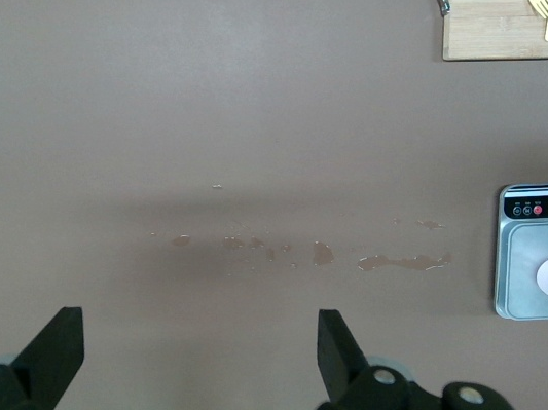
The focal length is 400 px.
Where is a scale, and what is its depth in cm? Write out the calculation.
Pixel: (524, 255)
Opposite edges: (523, 185), (523, 320)
Span in pixels = 320 - 185 = 135 px
Actual span ≈ 19.4 cm
Depth = focal length × actual span / span in pixels = 400 × 19.4 / 135 = 57.5 cm
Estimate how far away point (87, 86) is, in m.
0.550
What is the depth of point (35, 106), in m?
0.553
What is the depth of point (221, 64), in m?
0.548
